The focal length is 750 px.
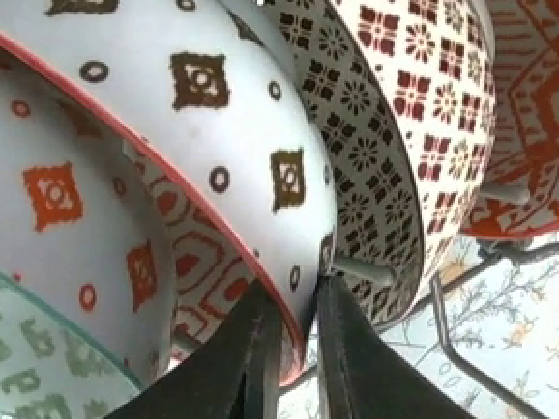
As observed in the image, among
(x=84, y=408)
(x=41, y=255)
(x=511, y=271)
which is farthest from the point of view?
(x=511, y=271)

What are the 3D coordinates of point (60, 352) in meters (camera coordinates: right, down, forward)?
(-0.054, 0.035, 0.189)

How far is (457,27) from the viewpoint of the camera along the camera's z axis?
0.142 metres

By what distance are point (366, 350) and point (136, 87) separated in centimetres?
5.1

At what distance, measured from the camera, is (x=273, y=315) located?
122mm

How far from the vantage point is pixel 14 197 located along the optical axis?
0.363 ft

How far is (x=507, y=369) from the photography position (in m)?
0.391

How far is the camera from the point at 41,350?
192 millimetres

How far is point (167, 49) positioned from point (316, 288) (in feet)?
0.167

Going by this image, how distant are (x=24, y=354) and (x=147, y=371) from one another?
0.245 ft

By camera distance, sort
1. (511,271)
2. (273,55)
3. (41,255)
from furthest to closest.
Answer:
(511,271) → (273,55) → (41,255)

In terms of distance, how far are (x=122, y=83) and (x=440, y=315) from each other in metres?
0.240

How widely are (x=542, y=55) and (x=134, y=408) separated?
167 mm

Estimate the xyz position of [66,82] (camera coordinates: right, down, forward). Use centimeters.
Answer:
(-3.0, -1.8, 10.7)

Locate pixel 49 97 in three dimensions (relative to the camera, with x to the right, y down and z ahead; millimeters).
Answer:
(-37, -18, 122)

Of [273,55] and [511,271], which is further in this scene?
[511,271]

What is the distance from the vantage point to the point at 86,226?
11.9 cm

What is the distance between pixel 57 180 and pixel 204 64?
1.14 inches

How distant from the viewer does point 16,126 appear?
4.51 inches

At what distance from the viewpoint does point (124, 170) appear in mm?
131

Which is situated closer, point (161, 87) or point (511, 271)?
point (161, 87)

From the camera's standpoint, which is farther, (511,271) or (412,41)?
(511,271)

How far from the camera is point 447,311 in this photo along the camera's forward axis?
35.3 cm
